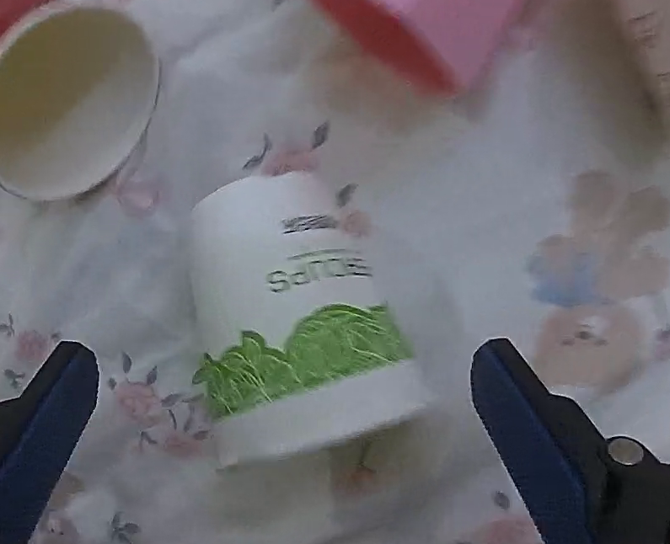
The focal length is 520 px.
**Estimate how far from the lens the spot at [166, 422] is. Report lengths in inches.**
8 inches or so.

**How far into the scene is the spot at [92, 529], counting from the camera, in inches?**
It's roughly 9 inches from the lens.

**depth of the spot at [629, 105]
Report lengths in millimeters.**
Somewhere near 156 millimeters.

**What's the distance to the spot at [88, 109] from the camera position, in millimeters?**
Its depth is about 212 millimeters.

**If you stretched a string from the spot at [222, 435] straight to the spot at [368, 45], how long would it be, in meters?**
Roughly 0.14 meters in a straight line.

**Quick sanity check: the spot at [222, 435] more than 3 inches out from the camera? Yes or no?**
Yes

